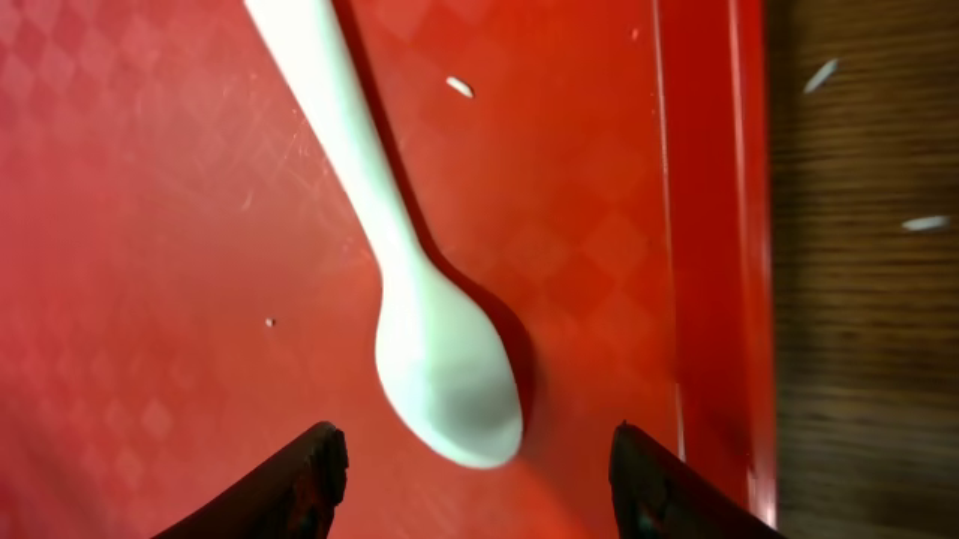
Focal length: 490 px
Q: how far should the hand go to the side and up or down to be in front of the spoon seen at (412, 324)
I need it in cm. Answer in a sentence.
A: To line the gripper up with the spoon seen at (412, 324), it should move 1.5 cm left and 0.9 cm up.
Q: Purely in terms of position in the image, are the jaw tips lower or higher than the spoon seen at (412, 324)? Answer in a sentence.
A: The jaw tips are lower in the image.
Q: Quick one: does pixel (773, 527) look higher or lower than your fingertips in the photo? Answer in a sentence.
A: Pixel (773, 527) is lower in the photo.
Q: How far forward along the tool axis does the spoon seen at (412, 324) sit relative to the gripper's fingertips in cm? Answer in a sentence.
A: The spoon seen at (412, 324) lies ahead of the gripper tips, along the gripper axis, by 3.1 cm.
